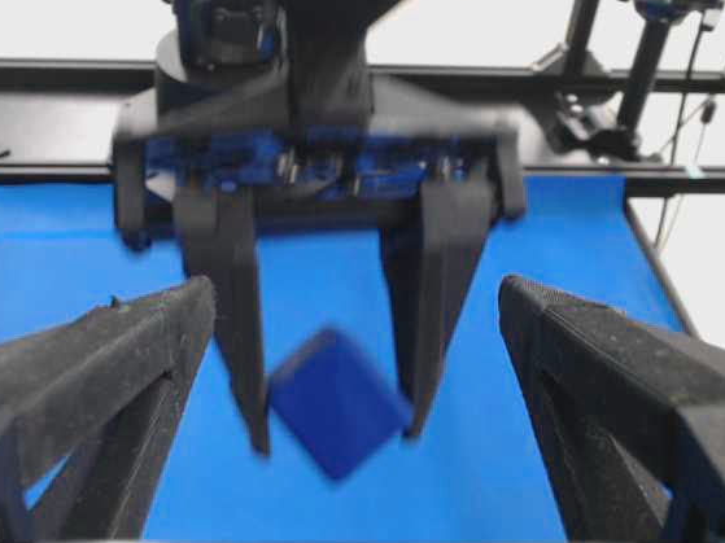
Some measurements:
Which is closer to where the photo was taken from, the spot at (660, 351) or the spot at (64, 56)?
the spot at (660, 351)
Which is closer to where the photo was taken from, the spot at (250, 398) or the spot at (363, 516)?
the spot at (250, 398)
Which is closer to where the photo was taken from, the spot at (361, 114) or the spot at (106, 516)?
the spot at (106, 516)
Estimate depth: the spot at (532, 75). A rough figure will do. Don't use digits.
eighty centimetres
